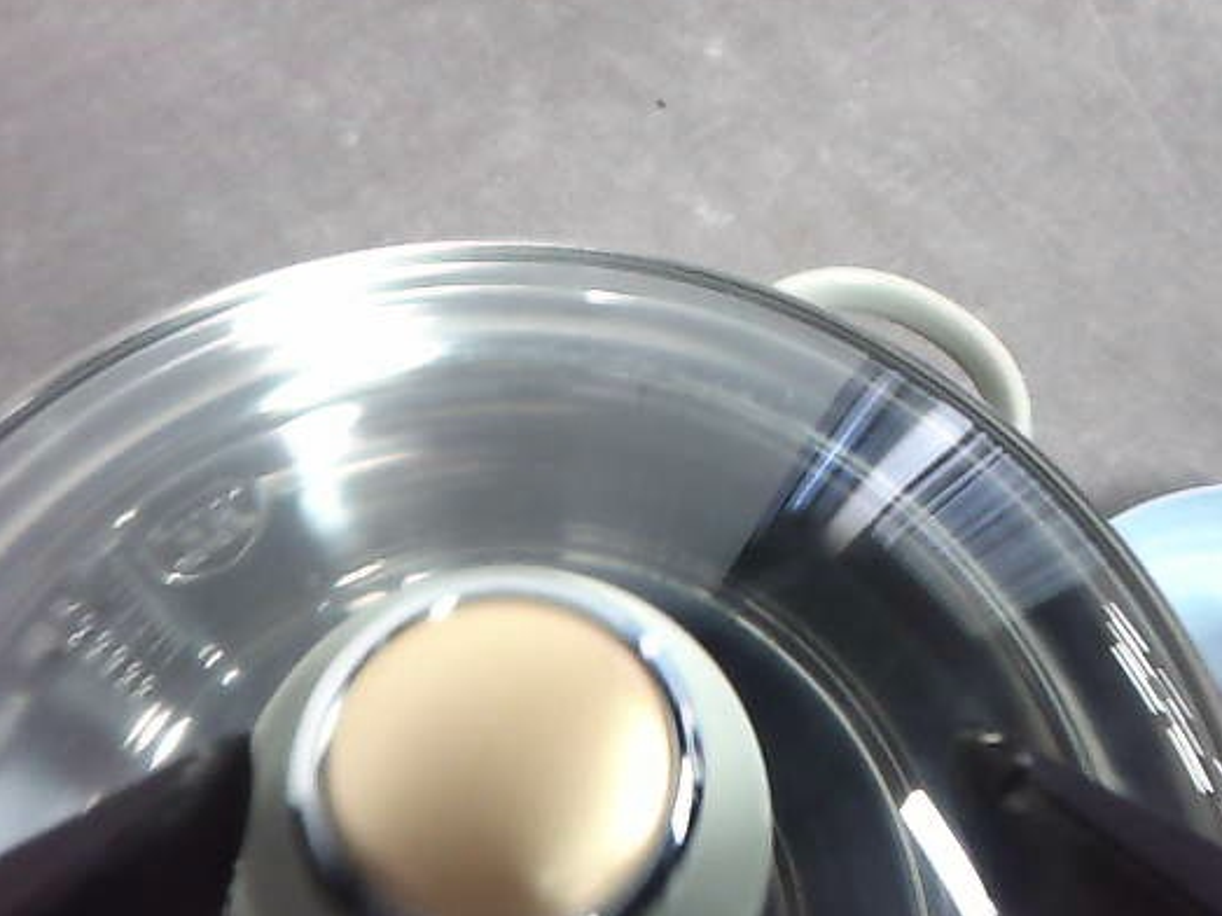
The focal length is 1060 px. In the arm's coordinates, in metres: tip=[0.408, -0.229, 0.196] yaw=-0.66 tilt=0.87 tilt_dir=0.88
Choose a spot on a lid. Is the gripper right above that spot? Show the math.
Lid: at (629, 501)
Where the gripper would land: (608, 762)
Error right in the picture ≈ 0.007 m
Error up in the picture ≈ 0.084 m
Picture right, in the arm's axes = (cos(yaw), sin(yaw)) = (cos(-0.66), sin(-0.66)) = (0.790, -0.613)
Picture up, in the arm's axes = (-sin(yaw), cos(yaw)) = (0.613, 0.790)
Move = error right × picture right + error up × picture up = 0.007 × (0.790, -0.613) + 0.084 × (0.613, 0.790) = (0.057, 0.062) m
Target = tip + move = (0.408, -0.229) + (0.057, 0.062) = (0.465, -0.167) m
Length of the move = √(0.057² + 0.062²) = 0.084 m
Lined up (within 0.02 m)? 0.084 ≥ 0.02, so no
